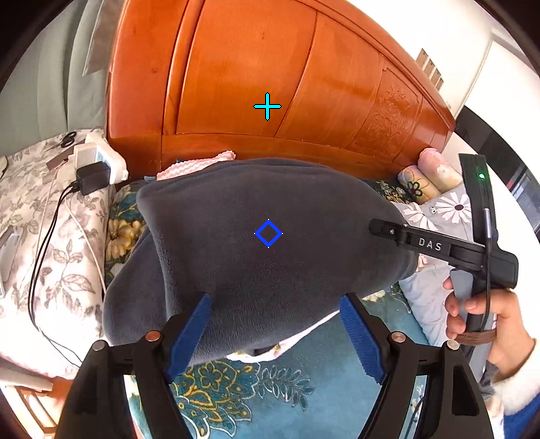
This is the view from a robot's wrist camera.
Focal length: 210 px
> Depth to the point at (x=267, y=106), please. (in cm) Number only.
42.7
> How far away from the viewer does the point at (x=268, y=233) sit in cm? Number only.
17.9
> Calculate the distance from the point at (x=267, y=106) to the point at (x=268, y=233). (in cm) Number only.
39.6
